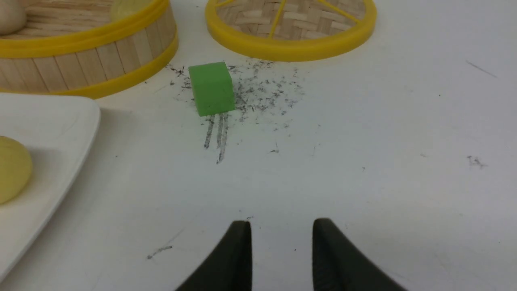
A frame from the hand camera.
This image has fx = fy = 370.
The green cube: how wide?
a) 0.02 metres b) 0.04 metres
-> b) 0.04 metres
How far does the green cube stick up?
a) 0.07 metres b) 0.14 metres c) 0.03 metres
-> c) 0.03 metres
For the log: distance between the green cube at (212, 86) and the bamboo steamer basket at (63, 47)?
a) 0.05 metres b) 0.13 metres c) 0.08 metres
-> b) 0.13 metres
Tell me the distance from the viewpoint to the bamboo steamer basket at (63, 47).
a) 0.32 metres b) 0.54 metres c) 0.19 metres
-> a) 0.32 metres
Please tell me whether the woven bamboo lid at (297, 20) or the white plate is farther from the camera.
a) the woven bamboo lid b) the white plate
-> a) the woven bamboo lid
